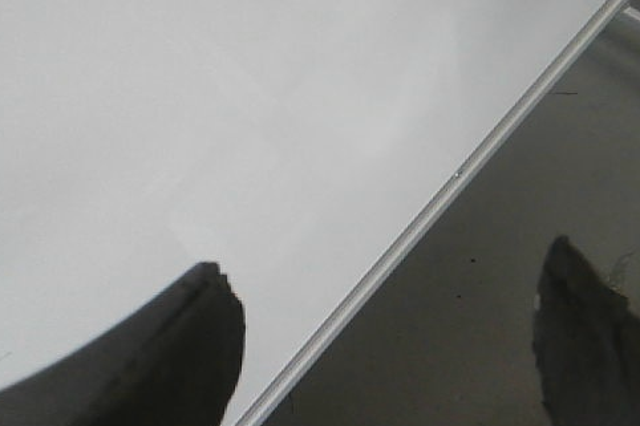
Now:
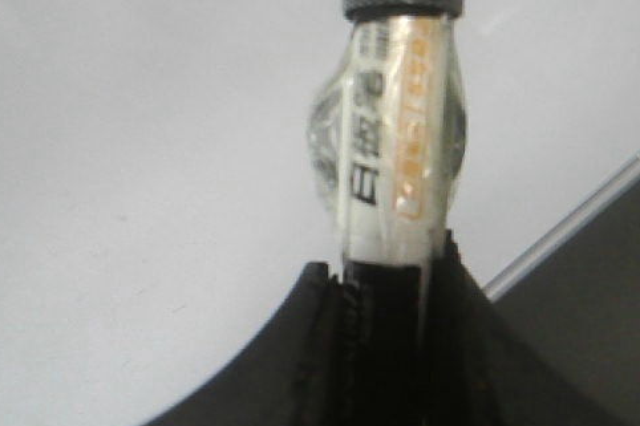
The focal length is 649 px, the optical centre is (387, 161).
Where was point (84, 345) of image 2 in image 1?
out of view
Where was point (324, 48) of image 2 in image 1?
[166, 63]
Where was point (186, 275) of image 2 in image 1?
[11, 318]
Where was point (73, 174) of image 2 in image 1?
out of view
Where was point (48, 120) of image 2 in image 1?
out of view
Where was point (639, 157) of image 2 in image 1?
[451, 182]
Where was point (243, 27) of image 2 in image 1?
[85, 36]
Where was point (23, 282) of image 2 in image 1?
out of view
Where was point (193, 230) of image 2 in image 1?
[21, 261]
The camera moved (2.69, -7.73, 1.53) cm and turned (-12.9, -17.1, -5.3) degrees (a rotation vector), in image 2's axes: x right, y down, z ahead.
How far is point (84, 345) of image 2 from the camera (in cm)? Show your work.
Same point in image 1: out of view, so can't triangulate
Estimated depth ≈ 35.9 cm
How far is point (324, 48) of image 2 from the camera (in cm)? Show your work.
Same point in image 1: (166, 63)
Lens distortion: small
With the camera's turn undone = (166, 63) rotated by (12.9, 17.1, 5.3) degrees = (378, -97)
Parallax in y = -97 - 48 = -145 px
Pixels from centre = -97 - 161 = -258 px
Depth = (focal length × move down - pixels from centre × move ahead) / parallax = (649 × (-7.73) - (-258) × 1.53) / (-145) = (-5016.77 - (-394.74)) / (-145) = -4622.03 / (-145) = 31.9 cm
